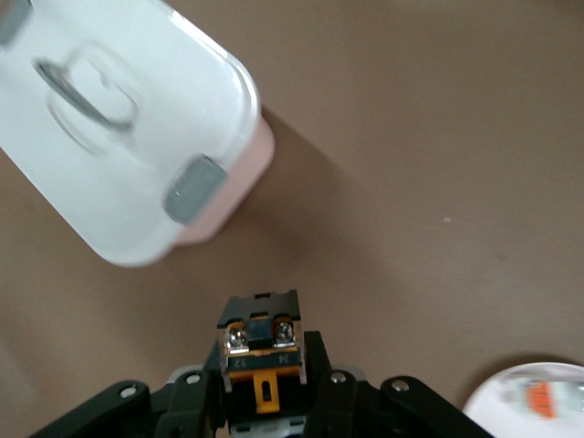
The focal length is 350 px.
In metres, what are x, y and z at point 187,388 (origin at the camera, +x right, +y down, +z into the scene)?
(-0.034, 0.053, 0.111)

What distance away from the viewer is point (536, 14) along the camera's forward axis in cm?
40.1

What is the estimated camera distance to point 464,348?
39.4 centimetres

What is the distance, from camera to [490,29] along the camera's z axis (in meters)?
0.41

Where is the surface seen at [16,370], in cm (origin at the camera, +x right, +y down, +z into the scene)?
(-44.2, 23.9, 55.9)

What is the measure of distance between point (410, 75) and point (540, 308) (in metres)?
0.31

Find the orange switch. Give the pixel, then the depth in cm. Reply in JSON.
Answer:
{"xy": [263, 343], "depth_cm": 11.4}

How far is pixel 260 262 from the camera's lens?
0.47 meters

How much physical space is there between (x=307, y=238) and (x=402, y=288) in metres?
0.13

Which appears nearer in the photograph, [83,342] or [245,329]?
[245,329]

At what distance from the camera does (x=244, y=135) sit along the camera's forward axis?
12.66 inches

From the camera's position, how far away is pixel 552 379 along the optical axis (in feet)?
1.16

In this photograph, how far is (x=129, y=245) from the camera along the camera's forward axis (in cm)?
34.1

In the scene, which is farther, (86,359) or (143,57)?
(86,359)

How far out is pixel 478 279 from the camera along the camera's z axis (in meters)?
0.40

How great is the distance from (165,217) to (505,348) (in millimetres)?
384

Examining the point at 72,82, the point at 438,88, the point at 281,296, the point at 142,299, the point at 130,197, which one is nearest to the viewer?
the point at 281,296

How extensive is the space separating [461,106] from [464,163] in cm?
6.9
